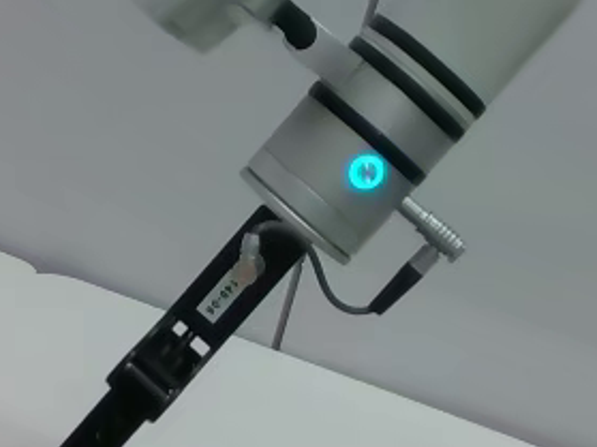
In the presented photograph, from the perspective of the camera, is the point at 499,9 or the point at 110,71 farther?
the point at 110,71

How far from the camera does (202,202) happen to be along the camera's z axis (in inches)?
34.95

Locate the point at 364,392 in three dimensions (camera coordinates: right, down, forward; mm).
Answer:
(43, 110, 855)

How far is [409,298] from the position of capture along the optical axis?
2.817ft

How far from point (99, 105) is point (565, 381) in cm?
36.1

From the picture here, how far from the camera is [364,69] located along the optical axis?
0.48 meters

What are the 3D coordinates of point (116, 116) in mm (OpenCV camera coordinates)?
(-126, -74, 896)

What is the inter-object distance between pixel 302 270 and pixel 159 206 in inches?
4.36

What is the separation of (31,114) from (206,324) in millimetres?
459

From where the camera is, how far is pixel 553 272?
831mm

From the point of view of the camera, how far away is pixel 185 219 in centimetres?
89.3

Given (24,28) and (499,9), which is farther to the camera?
(24,28)

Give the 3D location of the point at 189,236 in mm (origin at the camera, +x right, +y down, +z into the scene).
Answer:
(-75, 9, 894)

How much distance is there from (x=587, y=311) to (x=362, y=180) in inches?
15.61

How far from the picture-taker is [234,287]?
0.50m

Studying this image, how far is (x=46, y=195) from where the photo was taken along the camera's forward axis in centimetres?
92.1

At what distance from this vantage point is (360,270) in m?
0.86

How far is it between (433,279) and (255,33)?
0.653 ft

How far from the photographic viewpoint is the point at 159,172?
0.89m

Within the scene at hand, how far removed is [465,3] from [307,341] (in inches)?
17.32
